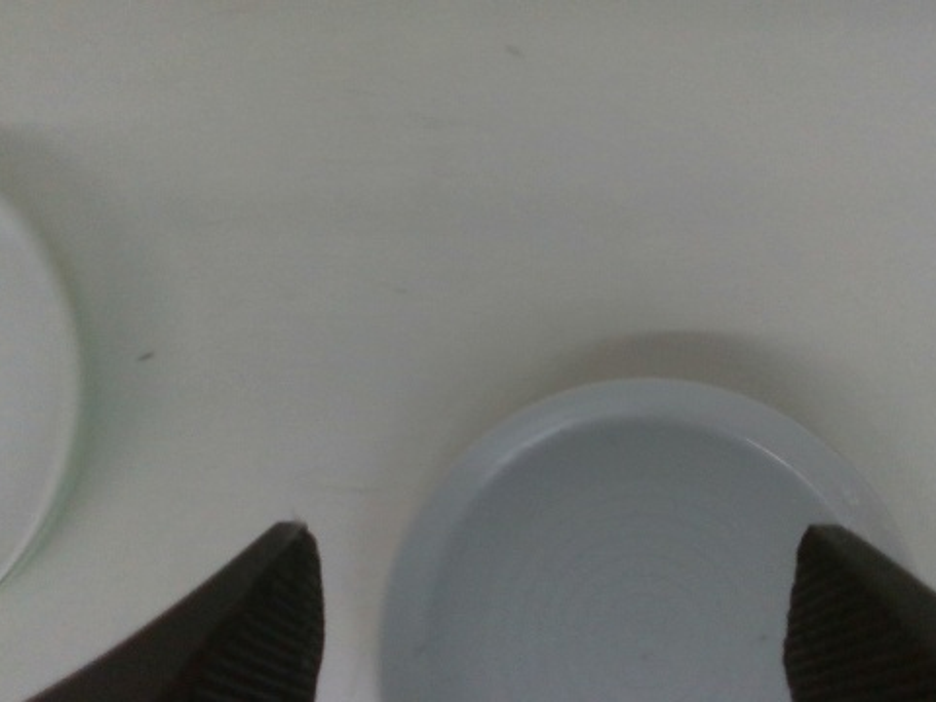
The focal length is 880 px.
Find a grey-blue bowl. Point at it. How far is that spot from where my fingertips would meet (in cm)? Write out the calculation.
Where the fingertips would meet: at (554, 593), depth ≈ 11.9 cm
Grey-blue bowl: at (640, 537), depth ≈ 31.4 cm
Ahead = object depth − fingertip depth = 31.4 − 11.9 = 19.5 cm
Right of the fingertips ≈ 4.3 cm
Down from the fingertips ≈ 3.3 cm
Total distance = √(ahead² + right² + down²) = √(19.5² + 4.3² + 3.3²) = 20.2 cm
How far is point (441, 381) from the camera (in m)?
0.335
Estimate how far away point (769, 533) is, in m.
0.310
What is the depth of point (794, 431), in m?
0.309
